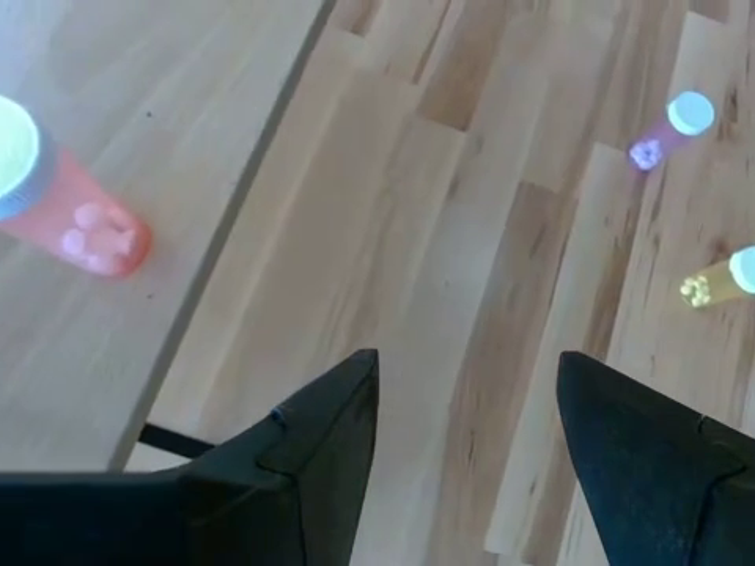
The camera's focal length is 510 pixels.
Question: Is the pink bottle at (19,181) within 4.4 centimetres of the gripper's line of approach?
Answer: No

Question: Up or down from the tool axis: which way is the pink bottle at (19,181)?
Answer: Up

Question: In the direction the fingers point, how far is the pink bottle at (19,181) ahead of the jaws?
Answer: 0.8 centimetres

